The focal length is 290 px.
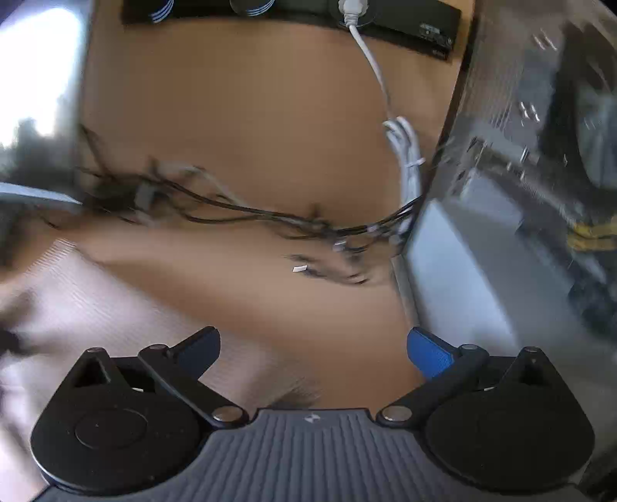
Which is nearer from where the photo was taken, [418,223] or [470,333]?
[470,333]

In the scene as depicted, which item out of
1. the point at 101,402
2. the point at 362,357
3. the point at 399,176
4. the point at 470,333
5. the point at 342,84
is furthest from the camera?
the point at 399,176

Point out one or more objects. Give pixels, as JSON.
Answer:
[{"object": "glass-sided computer case", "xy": [521, 192]}, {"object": "white cable", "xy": [404, 154]}]

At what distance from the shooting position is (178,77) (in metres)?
0.304

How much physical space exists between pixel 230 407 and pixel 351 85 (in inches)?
14.60

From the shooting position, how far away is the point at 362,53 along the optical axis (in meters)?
0.288

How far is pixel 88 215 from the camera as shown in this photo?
1.137ft

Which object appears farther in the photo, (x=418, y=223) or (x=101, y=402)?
(x=418, y=223)

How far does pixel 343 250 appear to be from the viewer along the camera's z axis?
1.277 ft

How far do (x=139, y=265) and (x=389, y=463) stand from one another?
13.42 inches

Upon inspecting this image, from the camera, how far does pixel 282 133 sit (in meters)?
0.358

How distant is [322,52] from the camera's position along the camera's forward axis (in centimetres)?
29.1

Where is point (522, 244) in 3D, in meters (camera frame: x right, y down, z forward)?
(0.250, -0.021, 0.278)

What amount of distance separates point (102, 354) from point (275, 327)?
0.210m

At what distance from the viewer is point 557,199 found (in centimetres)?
15.8

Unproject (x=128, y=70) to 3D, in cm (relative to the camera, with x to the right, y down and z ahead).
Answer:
(-27.3, -28.3, 28.6)

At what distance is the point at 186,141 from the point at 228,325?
27.2 cm

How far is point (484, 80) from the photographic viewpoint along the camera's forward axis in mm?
198
